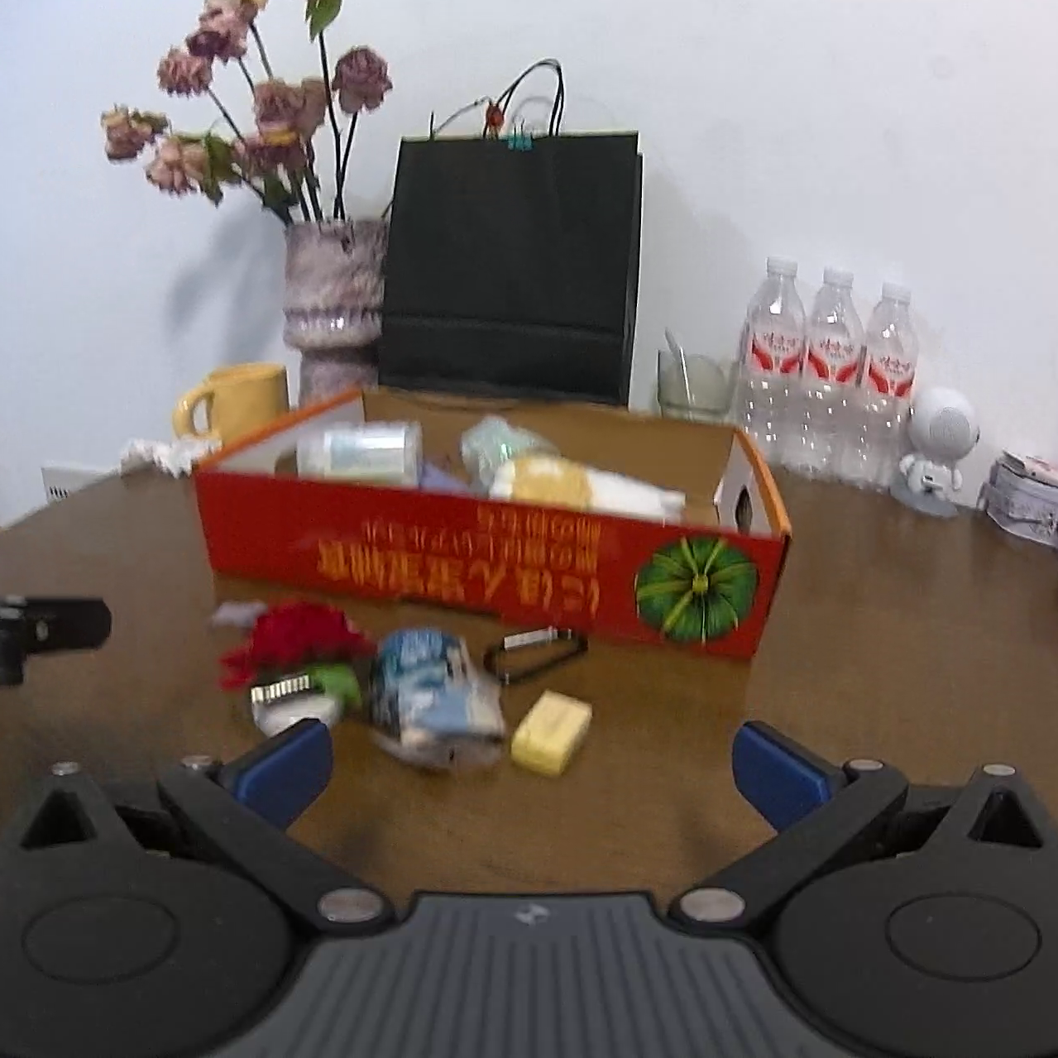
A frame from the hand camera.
Does a 2 inches opening suffice to grasp the yellow block near <548, 734> across its width? Answer in JSON.
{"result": true}
Straight-line distance, the yellow block near <548, 734> to the red cardboard box near <696, 585>? Answer in inches. Answer in JSON.
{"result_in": 4}
Could you estimate how far the black carabiner is from the camera? Answer in inches. Answer in JSON.
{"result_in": 12}
depth of the red cardboard box
Answer in inches. Answer in JSON.
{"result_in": 11}
